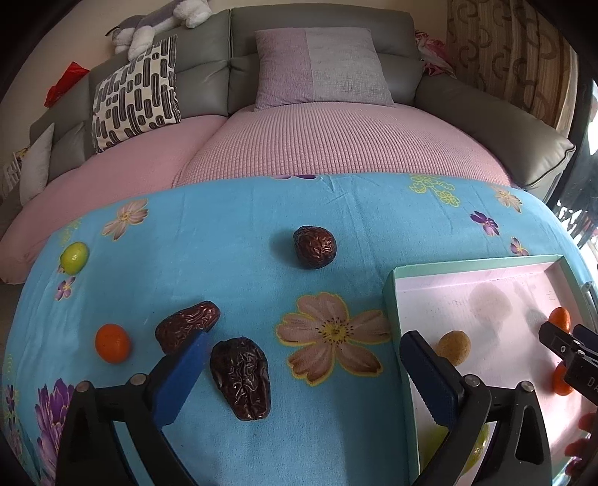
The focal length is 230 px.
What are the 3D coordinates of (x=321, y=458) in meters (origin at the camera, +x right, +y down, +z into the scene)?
(0.012, 0.121, 0.104)

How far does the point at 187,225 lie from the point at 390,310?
0.728 feet

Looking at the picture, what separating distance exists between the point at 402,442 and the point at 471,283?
0.15 m

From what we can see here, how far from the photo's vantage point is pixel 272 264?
20.0 centimetres

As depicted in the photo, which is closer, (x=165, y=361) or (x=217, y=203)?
(x=165, y=361)

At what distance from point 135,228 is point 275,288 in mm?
211

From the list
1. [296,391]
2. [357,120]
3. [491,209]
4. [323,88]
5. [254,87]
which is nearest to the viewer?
[296,391]

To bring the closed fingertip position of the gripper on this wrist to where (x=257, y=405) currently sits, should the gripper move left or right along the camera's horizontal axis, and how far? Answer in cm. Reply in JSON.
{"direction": "left", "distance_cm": 2.6}

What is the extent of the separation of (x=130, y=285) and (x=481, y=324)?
0.33m

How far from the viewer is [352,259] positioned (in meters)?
0.20

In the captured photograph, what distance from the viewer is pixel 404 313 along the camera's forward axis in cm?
16.2

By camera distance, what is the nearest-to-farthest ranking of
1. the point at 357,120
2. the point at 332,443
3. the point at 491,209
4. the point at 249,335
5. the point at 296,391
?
the point at 332,443 < the point at 296,391 < the point at 249,335 < the point at 491,209 < the point at 357,120

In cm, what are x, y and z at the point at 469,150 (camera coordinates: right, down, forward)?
(36.7, -25.0, 36.2)

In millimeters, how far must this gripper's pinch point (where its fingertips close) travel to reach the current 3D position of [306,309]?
44

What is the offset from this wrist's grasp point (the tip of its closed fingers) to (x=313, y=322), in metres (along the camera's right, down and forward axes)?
(0.008, 0.009, 0.037)

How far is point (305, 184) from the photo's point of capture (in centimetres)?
27.1

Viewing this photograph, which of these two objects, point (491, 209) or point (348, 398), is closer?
point (348, 398)

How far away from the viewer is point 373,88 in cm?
49.0

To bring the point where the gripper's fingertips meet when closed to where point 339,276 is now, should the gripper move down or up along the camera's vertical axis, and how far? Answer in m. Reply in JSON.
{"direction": "up", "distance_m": 0.024}

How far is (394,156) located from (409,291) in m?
0.27

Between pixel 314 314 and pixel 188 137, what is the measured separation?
0.59m

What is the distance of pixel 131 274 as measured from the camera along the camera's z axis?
0.639ft

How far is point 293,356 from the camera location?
0.495ft

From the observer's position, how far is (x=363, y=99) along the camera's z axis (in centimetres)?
50.9

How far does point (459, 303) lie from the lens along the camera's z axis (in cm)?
16.3

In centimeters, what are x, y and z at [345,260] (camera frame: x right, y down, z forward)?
(3.8, -0.3, 20.1)

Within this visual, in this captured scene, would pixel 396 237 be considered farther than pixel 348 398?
Yes
